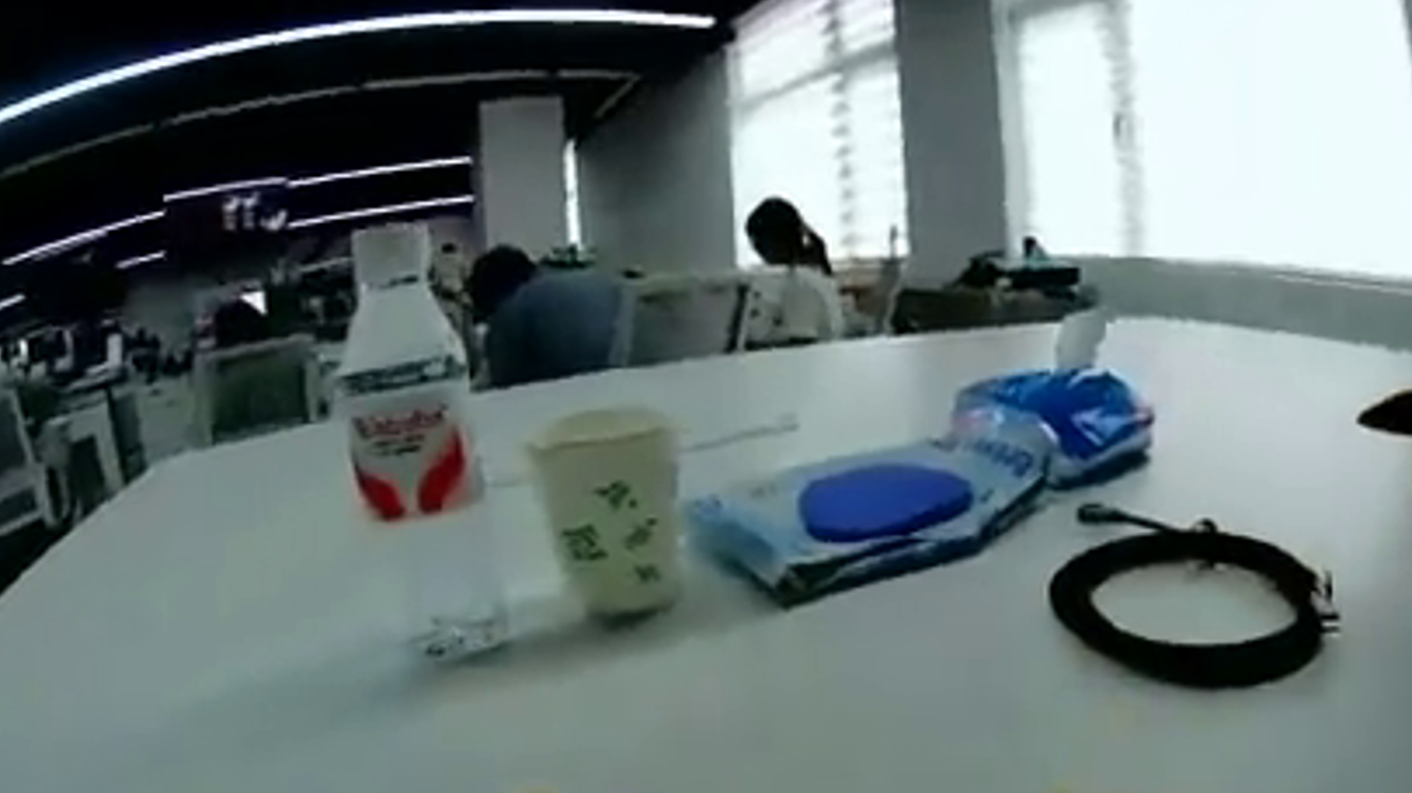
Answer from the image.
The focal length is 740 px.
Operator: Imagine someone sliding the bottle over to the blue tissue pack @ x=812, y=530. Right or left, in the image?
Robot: right
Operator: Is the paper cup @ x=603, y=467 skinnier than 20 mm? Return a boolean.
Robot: False
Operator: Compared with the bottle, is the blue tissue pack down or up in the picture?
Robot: down
